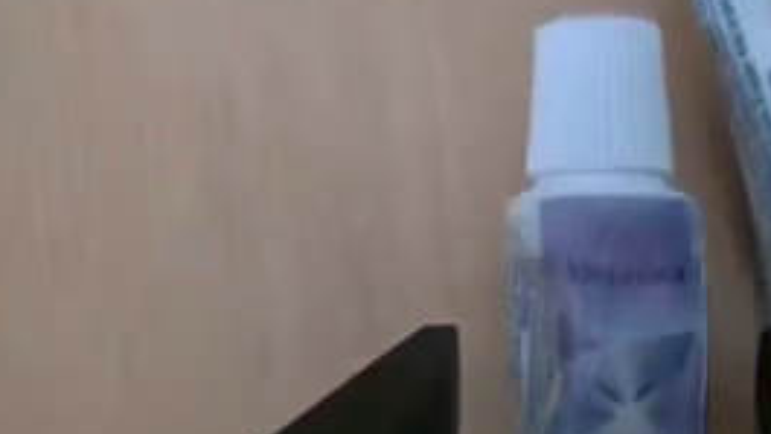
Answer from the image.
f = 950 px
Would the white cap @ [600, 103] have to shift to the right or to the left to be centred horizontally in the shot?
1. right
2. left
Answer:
2. left
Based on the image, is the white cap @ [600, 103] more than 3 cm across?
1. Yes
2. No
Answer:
2. No
